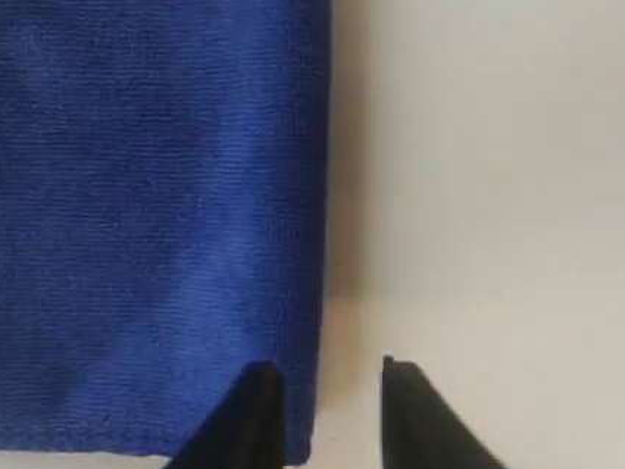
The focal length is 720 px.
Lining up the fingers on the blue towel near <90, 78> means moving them 2.2 inches to the left and 1.7 inches up.
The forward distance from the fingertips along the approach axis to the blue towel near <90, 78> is 2.7 inches.
